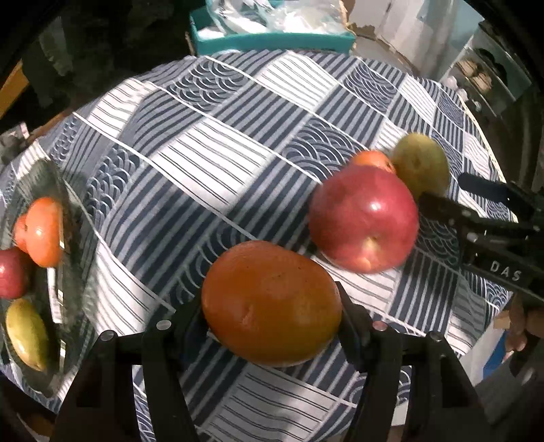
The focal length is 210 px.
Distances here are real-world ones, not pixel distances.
Question: Work out how far the spot at pixel x=136, y=256 is from the spot at pixel x=400, y=183. No need to be exact.
Answer: 18 cm.

Question: Work out how far the spot at pixel x=362, y=351 is from the camera's viewpoint. No need to be exact.
Answer: 6 cm.

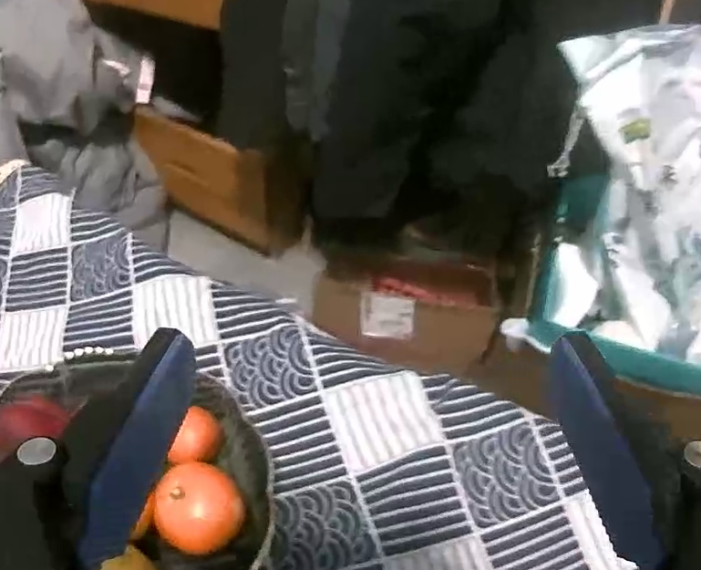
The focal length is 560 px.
Question: Work out how far the spot at pixel x=535, y=421 is from the spot at pixel x=36, y=375. No need to be exact.
Answer: 41 cm.

Question: Work out how far the spot at pixel x=535, y=421 is from the camera's viewpoint. No need to be exact.
Answer: 42 cm.

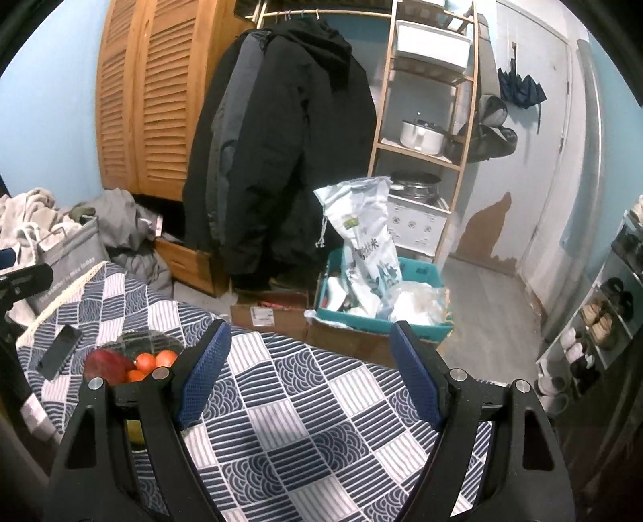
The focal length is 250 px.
Question: Work out how far the spot at pixel x=193, y=267 is from the spot at pixel x=281, y=74. No need to be exact.
Answer: 79 cm.

Question: Work out how far the spot at pixel x=328, y=183 is from the camera's viewpoint. No need to be exact.
Answer: 62 cm.

